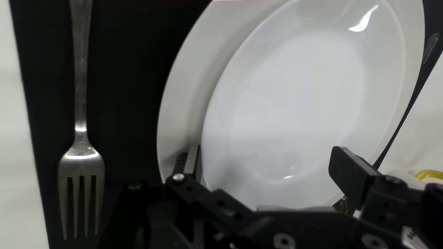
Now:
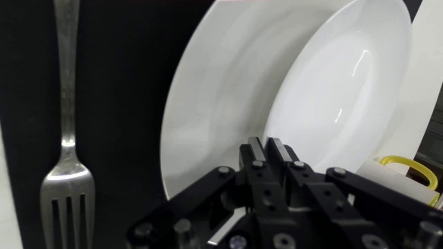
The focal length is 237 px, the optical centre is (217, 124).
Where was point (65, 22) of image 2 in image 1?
[79, 23]
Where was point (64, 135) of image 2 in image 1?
[77, 121]
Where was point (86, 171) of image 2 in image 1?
[96, 154]
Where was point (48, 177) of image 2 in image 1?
[65, 157]
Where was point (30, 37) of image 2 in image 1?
[51, 35]
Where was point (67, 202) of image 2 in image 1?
[80, 180]
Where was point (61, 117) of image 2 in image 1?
[75, 105]
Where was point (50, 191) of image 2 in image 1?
[66, 169]
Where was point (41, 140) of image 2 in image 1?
[59, 124]
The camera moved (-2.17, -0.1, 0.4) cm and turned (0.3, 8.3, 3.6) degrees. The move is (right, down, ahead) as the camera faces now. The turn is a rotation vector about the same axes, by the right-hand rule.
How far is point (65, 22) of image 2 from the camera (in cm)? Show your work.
Match in image 1: (79, 23)
Lens distortion: small
Corrected for the turn = (79, 23) rotated by (-0.3, -8.3, -3.6) degrees = (22, 25)
Shift in x = 22 - 65 = -43 px
Pixels from centre = 22 - 217 = -195 px
Depth = (focal length * move right - pixels from centre * move ahead) / shift = (237 * (-2.17) - (-195) * 0.4) / (-43) = (-514.29 - (-78)) / (-43) = -436.29 / (-43) = 10.1 cm
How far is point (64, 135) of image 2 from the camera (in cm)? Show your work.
Match in image 1: (77, 121)
Lens distortion: small
Corrected for the turn = (77, 121) rotated by (-0.3, -8.3, -3.6) degrees = (26, 133)
Shift in x = 26 - 64 = -38 px
Pixels from centre = 26 - 217 = -191 px
Depth = (focal length * move right - pixels from centre * move ahead) / shift = (237 * (-2.17) - (-191) * 0.4) / (-38) = (-514.29 - (-76.4)) / (-38) = -437.89 / (-38) = 11.5 cm
